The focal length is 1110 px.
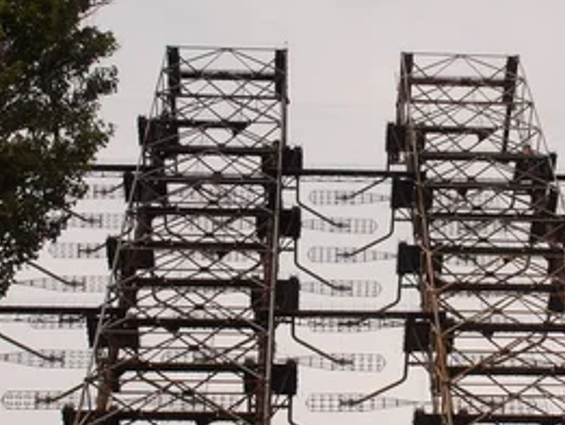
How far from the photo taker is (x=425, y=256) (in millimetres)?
26645

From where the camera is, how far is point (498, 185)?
29.4 meters

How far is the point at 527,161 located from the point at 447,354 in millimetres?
8043

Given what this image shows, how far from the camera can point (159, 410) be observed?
23633mm

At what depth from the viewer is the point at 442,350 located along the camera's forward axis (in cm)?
2379

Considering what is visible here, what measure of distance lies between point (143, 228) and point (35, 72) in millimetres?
10769

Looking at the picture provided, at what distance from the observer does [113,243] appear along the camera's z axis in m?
27.7

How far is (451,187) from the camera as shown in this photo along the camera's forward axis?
29.1 meters

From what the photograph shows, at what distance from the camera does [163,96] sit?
31.9 meters

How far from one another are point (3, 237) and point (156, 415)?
815 cm

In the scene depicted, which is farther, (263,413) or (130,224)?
(130,224)

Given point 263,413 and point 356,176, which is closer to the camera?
point 263,413

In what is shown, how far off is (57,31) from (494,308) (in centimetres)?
1225

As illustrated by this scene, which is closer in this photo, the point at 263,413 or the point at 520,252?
the point at 263,413

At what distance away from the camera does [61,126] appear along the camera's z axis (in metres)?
18.4

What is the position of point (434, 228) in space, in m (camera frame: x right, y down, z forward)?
(3.92, 0.42, 28.43)

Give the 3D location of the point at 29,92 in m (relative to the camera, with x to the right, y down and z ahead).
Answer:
(-3.93, -1.86, 17.89)

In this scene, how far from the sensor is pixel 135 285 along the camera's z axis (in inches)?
1038

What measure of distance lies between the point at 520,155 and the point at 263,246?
7711 mm

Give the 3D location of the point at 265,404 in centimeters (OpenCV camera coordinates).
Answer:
(-35, 396, 2286)

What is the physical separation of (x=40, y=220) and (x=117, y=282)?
8503mm
